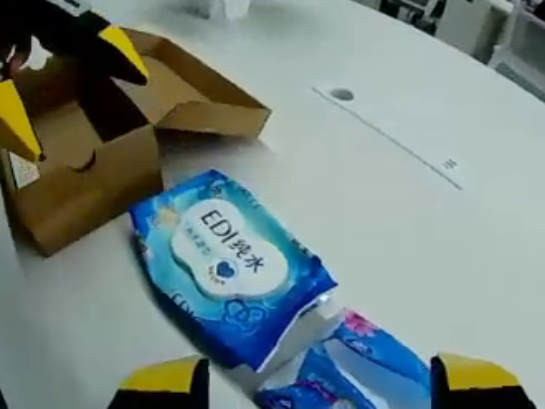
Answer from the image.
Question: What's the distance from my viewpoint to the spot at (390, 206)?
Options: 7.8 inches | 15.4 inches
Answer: 15.4 inches

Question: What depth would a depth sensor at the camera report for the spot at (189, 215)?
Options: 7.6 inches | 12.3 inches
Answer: 12.3 inches

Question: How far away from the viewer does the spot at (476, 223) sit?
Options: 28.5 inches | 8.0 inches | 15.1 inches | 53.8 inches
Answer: 15.1 inches

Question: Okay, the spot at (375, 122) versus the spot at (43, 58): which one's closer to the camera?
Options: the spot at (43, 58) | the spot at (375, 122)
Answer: the spot at (375, 122)

